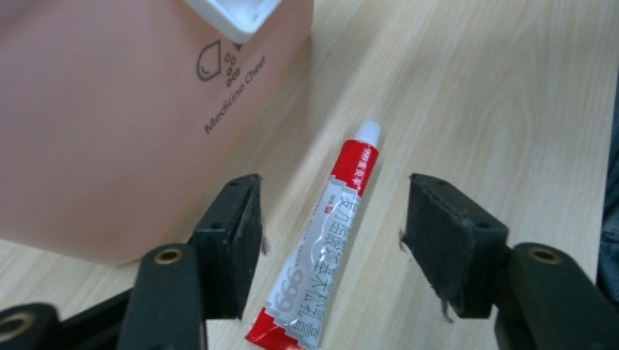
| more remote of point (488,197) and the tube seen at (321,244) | point (488,197) |
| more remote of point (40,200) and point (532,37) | point (532,37) |
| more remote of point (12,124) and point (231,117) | point (231,117) |
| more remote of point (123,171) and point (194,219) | point (194,219) |
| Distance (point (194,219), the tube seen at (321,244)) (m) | 0.07 |
